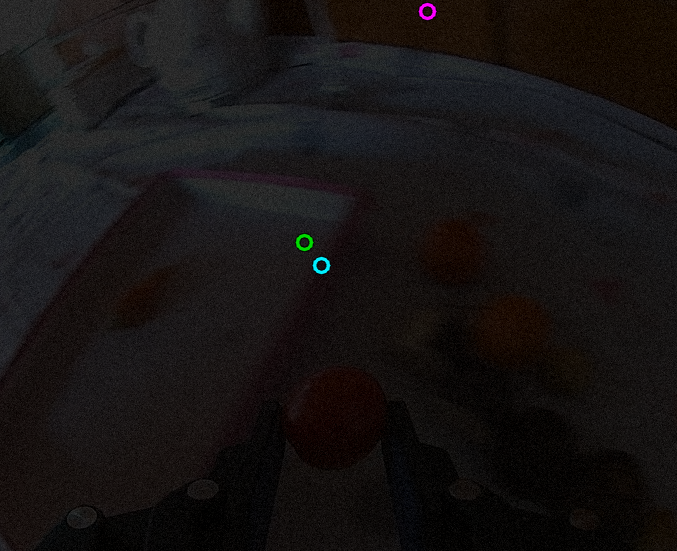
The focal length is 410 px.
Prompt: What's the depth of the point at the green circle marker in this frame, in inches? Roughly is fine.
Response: 11 inches

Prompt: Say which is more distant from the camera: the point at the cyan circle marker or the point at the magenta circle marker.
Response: The point at the magenta circle marker

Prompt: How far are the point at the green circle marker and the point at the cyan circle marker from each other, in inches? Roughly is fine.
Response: 2 inches

